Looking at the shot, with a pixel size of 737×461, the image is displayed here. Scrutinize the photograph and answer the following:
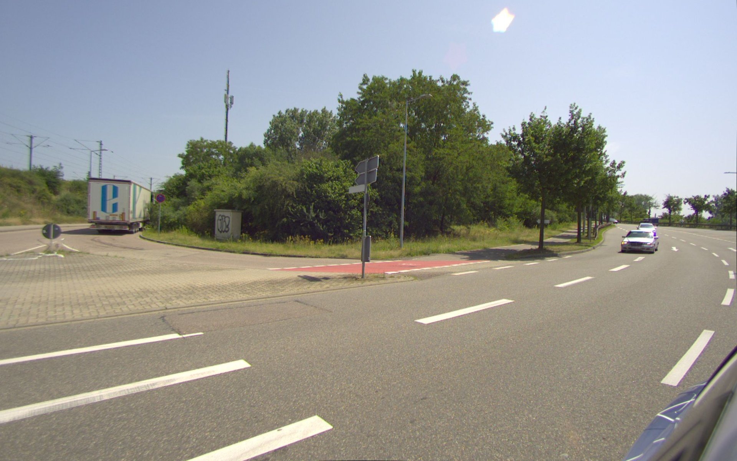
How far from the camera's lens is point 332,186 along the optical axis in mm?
24161

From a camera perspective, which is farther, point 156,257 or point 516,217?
point 516,217

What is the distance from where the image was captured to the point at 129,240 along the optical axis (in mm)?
24572

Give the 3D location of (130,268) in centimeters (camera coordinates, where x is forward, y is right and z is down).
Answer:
(1198, -733, 127)

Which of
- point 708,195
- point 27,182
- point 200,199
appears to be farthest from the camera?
point 708,195

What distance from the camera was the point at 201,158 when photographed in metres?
39.4

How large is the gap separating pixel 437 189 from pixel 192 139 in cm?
2786

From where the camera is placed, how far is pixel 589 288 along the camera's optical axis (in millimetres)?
9613

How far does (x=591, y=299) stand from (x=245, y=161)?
31.3 m

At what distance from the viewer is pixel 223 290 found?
864 centimetres

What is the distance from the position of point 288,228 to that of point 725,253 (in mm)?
25882

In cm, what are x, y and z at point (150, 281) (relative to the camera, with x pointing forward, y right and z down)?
(963, -538, 135)

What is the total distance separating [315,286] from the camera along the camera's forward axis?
9.49 m

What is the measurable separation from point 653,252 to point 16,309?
95.7 feet

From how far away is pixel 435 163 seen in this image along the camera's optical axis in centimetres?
3004

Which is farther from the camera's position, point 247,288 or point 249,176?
point 249,176

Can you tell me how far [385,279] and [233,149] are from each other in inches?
1412

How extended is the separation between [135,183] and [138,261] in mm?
20336

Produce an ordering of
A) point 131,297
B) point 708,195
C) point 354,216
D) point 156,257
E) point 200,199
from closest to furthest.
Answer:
point 131,297
point 156,257
point 354,216
point 200,199
point 708,195

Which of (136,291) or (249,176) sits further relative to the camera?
(249,176)

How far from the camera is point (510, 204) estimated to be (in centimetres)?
4808

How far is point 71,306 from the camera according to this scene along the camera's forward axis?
683 centimetres

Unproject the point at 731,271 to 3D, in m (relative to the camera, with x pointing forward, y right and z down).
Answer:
(13.29, 12.83, 1.54)
